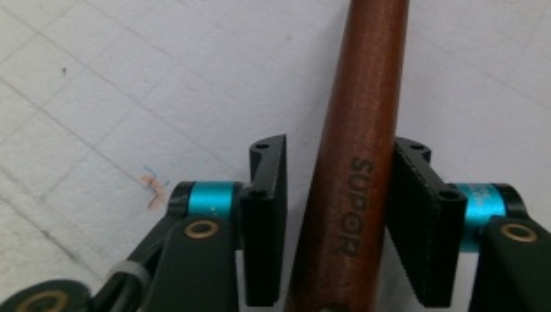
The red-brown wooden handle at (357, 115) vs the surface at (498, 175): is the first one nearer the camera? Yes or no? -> Yes
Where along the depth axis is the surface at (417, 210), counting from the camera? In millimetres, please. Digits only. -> 73
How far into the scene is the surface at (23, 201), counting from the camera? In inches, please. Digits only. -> 4.5
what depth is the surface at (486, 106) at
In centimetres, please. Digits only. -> 12.5
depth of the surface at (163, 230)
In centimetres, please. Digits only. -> 7.5
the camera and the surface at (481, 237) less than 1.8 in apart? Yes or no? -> No
